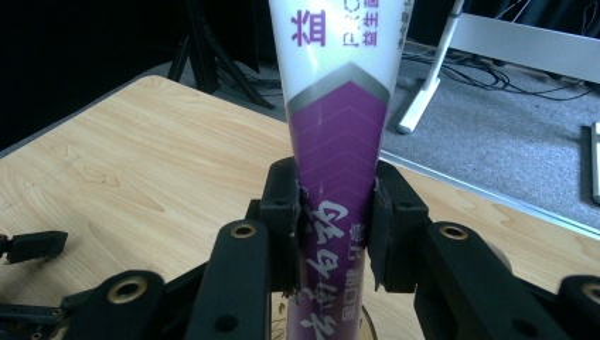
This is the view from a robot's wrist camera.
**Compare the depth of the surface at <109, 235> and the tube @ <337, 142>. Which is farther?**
the surface at <109, 235>

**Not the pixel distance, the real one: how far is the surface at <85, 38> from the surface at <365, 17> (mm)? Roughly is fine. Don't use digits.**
one thousand two hundred fifty-eight millimetres

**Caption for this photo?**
A robot gripper holds a purple and white tube above a wooden-looking table.

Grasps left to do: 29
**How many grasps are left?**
There are 29 grasps left to do.

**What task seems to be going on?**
The gripper seems to be picking up or placing a tube at the table.

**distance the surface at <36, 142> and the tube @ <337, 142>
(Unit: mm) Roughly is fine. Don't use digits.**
four hundred ninety-four millimetres

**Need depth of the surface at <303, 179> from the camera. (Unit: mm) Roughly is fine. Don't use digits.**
eighty-six millimetres

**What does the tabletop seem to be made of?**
It seems to be made of light wood or a wood-look laminate.

